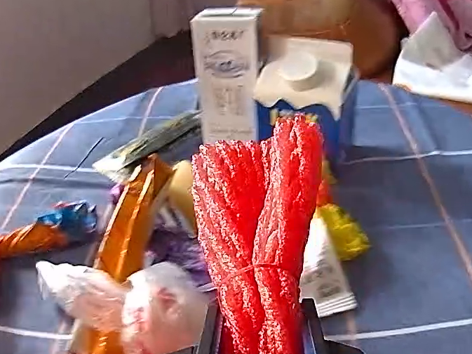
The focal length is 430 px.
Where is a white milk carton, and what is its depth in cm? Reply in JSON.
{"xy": [226, 36], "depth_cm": 33.1}
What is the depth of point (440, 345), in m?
0.226
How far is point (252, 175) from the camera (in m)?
0.139
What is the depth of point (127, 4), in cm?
209.8
